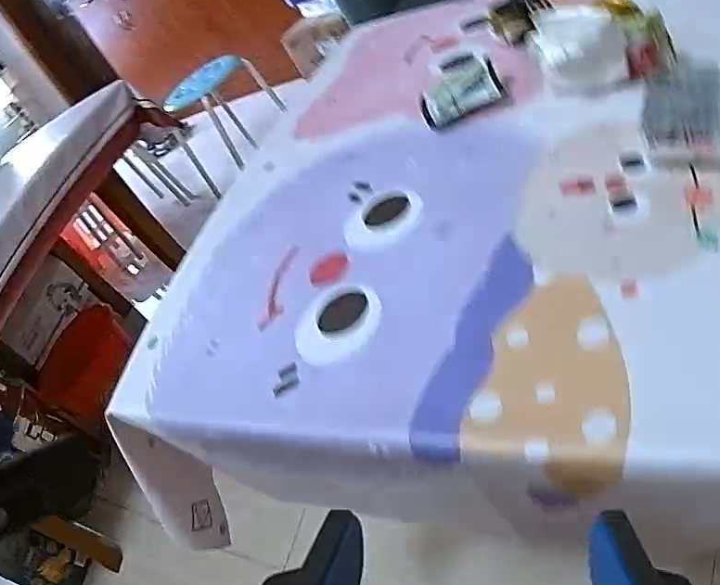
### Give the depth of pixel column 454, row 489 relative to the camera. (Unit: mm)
It's about 322mm away.

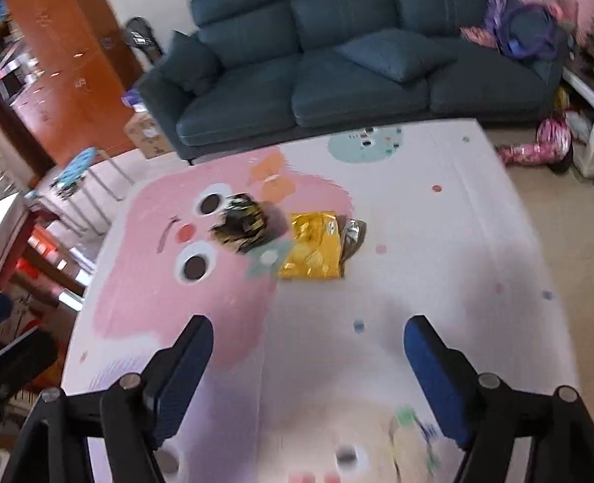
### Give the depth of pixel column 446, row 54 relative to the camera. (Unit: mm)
It's about 971mm away.

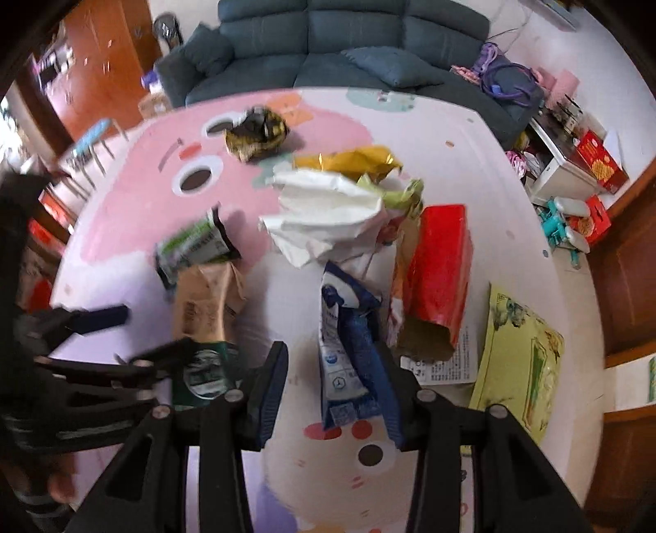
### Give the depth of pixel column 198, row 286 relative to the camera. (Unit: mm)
It's about 159mm away.

